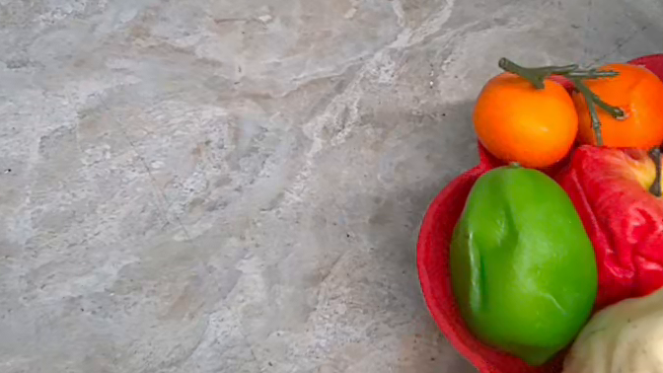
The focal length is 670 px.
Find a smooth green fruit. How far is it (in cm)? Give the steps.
Position in the image: (524, 279)
Edge pixels: (491, 346), (558, 185)
Size in the image = sqrt((558 - 491)^2 + (346 - 185)^2) = 174 px
Actual size ≈ 5.8 cm
Distance = focal length * actual size / size in the image = 670 * 5.8 / 174 = 22.3 cm
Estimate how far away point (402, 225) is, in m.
0.32
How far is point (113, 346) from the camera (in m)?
0.27
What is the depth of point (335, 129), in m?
0.36
